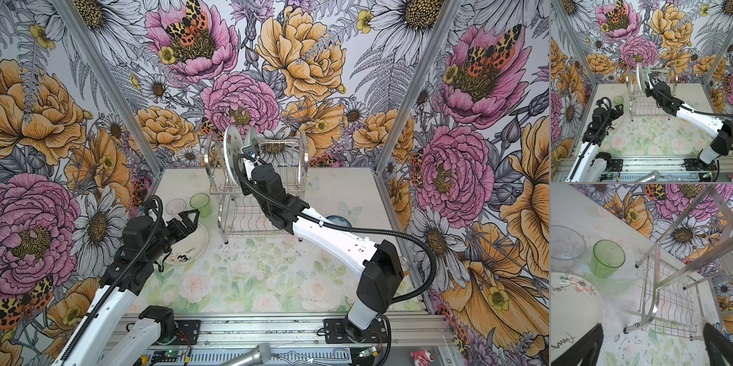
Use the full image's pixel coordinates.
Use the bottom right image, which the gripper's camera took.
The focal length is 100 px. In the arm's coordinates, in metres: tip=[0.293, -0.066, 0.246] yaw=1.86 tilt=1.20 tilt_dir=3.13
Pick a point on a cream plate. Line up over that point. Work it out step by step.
Cream plate: pixel (551, 306)
Going straight down, the gripper lands at: (593, 344)
Offset right in the picture ≈ -0.106 m
Offset up in the picture ≈ 0.063 m
Picture right, in the arm's axes = (cos(yaw), sin(yaw)) = (cos(1.86), sin(1.86)) = (-0.285, 0.958)
Picture up, in the arm's axes = (-sin(yaw), cos(yaw)) = (-0.958, -0.285)
Move = offset right · picture right + offset up · picture up = -0.106 · (-0.285, 0.958) + 0.063 · (-0.958, -0.285) = (-0.030, -0.120) m
New position = tip + move = (0.293, -0.066) + (-0.030, -0.120) = (0.263, -0.186) m
Distance to move = √((-0.030)² + (-0.120)²) = 0.124 m
Lined up before the move (within 0.02 m)? 0.124 ≥ 0.02, so no
